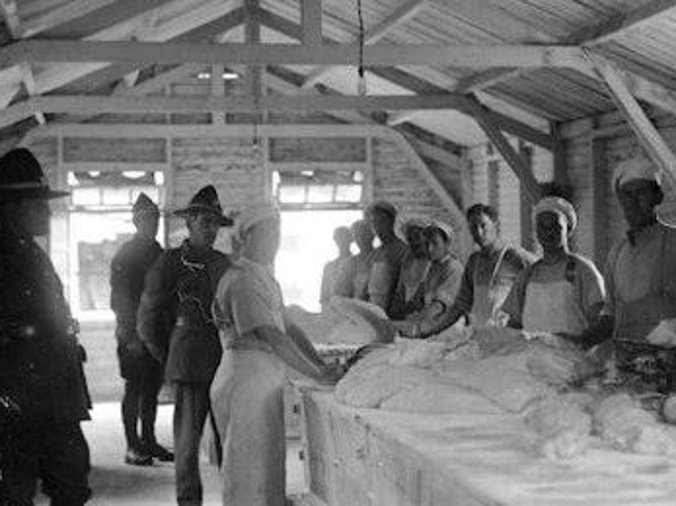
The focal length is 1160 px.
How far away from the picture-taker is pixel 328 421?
4801 millimetres

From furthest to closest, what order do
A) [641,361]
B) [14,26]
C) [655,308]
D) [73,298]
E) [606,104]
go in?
[73,298], [606,104], [14,26], [655,308], [641,361]

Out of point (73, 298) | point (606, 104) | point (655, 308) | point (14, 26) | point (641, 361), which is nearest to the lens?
point (641, 361)

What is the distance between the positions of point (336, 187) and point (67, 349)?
1171 cm

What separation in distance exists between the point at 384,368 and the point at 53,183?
1184 cm

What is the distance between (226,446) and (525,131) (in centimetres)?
813

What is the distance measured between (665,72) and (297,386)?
5.53 metres

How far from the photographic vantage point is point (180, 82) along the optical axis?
1611 cm

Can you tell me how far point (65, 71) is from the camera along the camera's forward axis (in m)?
12.8

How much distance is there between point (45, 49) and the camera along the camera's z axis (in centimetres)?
921

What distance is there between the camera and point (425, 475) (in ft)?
10.6

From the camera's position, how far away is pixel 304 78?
16.2 metres

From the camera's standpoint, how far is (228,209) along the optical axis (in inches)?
635

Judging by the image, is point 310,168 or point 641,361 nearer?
point 641,361

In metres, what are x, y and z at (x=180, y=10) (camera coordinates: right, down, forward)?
(-1.56, -2.42, 11.83)

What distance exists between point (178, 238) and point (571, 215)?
9.65m

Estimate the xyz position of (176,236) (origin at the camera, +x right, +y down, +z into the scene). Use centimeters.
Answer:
(-207, -21, 1522)

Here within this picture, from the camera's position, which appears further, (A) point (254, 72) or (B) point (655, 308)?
(A) point (254, 72)

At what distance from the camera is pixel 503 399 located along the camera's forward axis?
4.14 metres

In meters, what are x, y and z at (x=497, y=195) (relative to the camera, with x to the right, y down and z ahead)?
(2.07, -0.75, 14.98)

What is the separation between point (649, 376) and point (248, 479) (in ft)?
6.61

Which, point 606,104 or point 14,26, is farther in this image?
point 606,104

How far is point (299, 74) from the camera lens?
53.6ft
